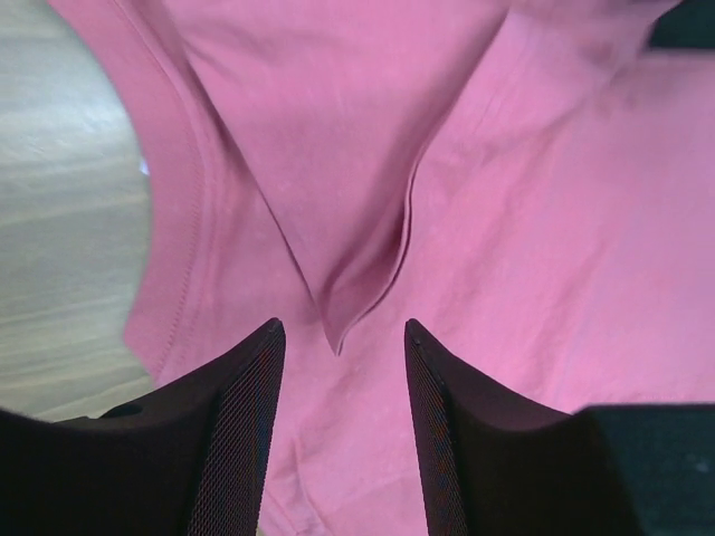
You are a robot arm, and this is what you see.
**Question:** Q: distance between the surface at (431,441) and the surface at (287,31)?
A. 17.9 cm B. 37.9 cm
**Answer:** A

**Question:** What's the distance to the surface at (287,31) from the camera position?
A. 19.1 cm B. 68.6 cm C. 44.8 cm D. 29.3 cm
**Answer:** A

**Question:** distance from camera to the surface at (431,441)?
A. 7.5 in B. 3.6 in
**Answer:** B

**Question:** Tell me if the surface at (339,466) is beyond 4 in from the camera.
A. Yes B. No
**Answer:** A

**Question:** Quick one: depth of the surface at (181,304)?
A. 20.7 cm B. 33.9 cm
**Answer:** A

